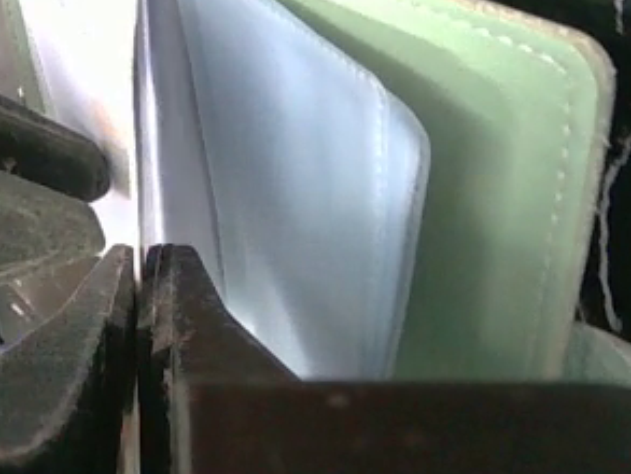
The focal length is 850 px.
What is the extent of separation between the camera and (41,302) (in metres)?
0.328

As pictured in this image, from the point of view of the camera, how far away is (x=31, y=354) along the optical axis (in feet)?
0.296

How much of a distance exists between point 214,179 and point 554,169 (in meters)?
0.066

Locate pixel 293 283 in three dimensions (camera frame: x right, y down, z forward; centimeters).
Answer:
(-0.4, 0.7, 13.7)

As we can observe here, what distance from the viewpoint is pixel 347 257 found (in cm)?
12.2

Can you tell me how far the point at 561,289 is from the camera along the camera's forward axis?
0.103 meters

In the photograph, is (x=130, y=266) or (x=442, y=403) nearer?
(x=442, y=403)

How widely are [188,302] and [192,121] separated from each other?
45 millimetres

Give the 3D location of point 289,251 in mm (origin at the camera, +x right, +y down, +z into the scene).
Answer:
(-4, 2, 134)

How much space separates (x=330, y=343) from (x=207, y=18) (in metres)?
0.055

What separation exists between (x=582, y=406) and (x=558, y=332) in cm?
7.1

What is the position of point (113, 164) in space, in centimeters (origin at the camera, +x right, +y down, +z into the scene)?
(-4.6, -1.6, 18.9)

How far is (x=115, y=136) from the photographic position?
0.593ft

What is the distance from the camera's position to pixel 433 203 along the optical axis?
112 mm

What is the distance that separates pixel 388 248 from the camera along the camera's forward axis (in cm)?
11.4

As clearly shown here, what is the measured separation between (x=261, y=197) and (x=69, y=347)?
51 mm

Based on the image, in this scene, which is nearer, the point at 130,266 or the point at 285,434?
the point at 285,434

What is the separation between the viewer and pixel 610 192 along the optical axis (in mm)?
110

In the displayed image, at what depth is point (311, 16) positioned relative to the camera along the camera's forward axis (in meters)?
0.117

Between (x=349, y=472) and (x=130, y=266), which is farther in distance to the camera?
(x=130, y=266)
